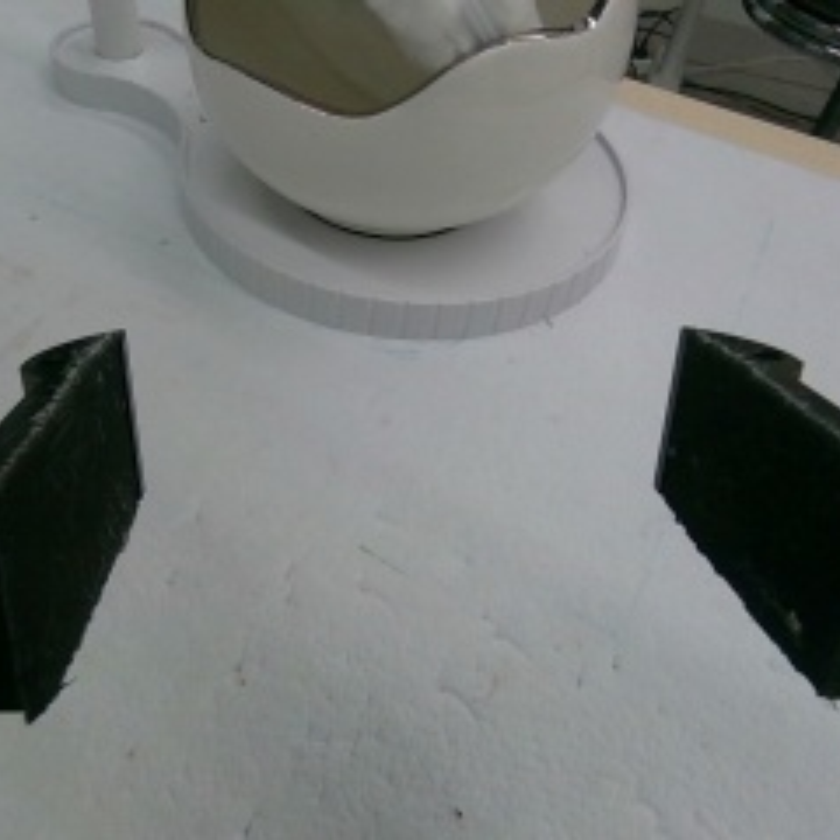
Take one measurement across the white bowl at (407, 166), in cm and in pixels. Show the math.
Real span ≈ 11.2 cm
Opposite edges: (211, 119), (600, 119)
Span in the image = 600 − 211 = 389 px
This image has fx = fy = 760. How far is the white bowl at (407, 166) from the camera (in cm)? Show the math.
Depth = focal length × real span ÷ span in the image = 760 × 11.2 ÷ 389 = 21.9 cm
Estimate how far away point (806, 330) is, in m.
0.26
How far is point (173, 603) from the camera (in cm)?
18.0
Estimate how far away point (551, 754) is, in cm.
16.2
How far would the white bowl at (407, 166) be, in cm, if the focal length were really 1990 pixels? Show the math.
Depth = focal length × real span ÷ span in the image = 1990 × 11.2 ÷ 389 = 57.3 cm
